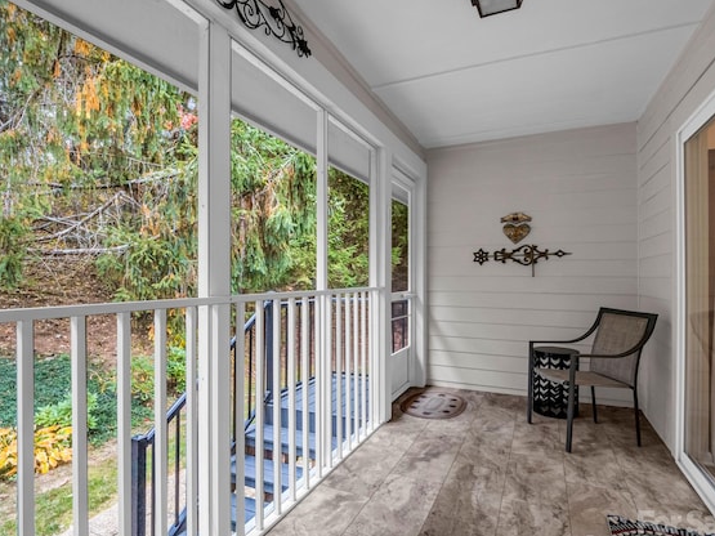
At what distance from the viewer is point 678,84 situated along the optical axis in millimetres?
2551

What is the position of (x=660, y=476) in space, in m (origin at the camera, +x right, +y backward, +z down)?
(1.72, -2.31, 1.18)

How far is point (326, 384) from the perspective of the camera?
7.80 ft

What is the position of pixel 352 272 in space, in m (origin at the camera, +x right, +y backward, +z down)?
(-0.04, -3.39, 0.04)

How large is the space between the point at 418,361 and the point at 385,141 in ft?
7.27

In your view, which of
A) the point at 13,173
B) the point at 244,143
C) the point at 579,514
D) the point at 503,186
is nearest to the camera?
the point at 13,173

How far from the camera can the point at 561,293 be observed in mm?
3767

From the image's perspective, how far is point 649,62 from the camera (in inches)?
103

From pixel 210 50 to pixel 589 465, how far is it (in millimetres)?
2917

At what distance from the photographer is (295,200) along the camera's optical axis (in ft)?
9.76

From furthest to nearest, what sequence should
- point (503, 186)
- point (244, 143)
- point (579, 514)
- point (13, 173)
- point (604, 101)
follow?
point (503, 186) > point (604, 101) > point (244, 143) > point (579, 514) > point (13, 173)

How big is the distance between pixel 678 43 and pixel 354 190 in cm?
226

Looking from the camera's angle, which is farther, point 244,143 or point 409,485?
point 244,143

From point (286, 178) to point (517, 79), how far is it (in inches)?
68.1

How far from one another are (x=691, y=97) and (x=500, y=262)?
194 centimetres

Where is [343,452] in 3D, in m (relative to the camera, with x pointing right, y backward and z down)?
(-0.09, -2.56, 1.16)

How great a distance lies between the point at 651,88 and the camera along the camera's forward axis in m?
2.95

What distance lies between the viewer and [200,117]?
61.7 inches

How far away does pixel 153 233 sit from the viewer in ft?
6.01

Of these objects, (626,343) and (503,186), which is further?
(503,186)

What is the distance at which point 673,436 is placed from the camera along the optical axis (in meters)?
2.56

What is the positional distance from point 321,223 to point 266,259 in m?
0.57

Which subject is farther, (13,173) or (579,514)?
(579,514)
